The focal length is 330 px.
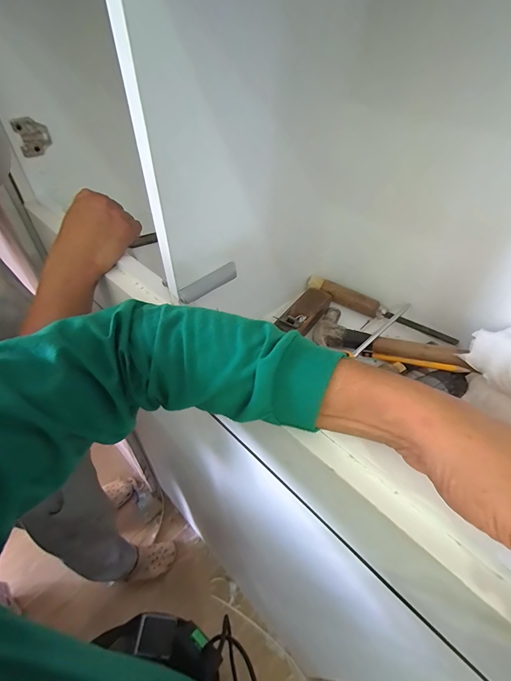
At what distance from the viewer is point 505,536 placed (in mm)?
162

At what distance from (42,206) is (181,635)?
27.97 inches

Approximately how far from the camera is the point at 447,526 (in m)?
0.230

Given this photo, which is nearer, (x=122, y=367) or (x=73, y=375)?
(x=73, y=375)

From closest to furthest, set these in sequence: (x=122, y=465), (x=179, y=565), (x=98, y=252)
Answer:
1. (x=98, y=252)
2. (x=179, y=565)
3. (x=122, y=465)

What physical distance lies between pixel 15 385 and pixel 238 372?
0.476 ft

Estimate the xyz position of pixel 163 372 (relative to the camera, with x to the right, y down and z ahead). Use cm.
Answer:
(-7.1, 2.5, 25.3)

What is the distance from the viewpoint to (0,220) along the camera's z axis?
583 millimetres

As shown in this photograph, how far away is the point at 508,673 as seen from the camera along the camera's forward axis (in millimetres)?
235

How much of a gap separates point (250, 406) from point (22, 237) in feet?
2.153

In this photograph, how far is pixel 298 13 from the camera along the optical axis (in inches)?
11.04

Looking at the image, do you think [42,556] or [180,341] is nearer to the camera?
[180,341]

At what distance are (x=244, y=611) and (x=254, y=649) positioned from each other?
10.7 centimetres

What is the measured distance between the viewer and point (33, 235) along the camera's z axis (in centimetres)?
64.1

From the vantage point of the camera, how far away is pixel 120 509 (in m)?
1.337

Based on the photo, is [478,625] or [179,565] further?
[179,565]

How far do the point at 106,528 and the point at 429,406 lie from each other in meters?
0.976

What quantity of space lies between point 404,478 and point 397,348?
20.2 cm

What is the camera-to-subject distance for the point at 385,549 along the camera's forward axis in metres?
0.263

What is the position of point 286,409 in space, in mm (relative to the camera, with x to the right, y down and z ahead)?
(23, 51, 242)

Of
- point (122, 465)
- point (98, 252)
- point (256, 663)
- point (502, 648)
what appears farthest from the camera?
point (122, 465)

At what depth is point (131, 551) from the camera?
3.817ft

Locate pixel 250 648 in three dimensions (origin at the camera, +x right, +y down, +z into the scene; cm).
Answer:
(-1.8, 103.4, 109.8)
